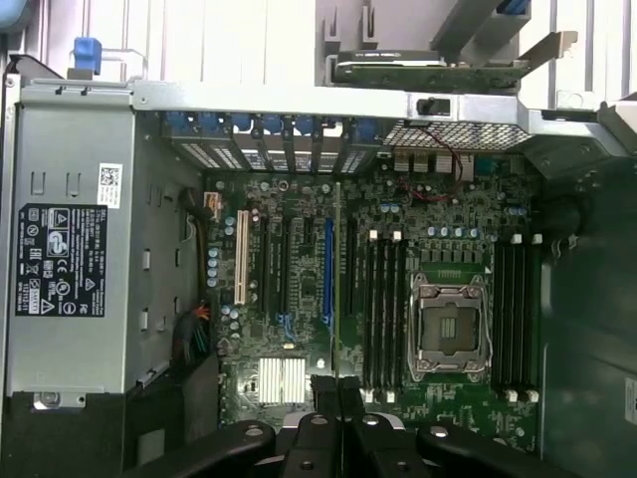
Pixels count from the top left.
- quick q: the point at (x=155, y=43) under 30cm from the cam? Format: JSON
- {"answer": false}
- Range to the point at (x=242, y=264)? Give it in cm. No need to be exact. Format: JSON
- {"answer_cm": 36}
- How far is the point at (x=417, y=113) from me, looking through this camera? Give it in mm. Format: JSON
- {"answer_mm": 228}
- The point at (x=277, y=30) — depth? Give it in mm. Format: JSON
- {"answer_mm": 394}
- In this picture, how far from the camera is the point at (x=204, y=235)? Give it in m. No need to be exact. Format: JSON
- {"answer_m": 0.36}
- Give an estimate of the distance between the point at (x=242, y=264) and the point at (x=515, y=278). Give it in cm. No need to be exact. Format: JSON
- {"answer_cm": 26}
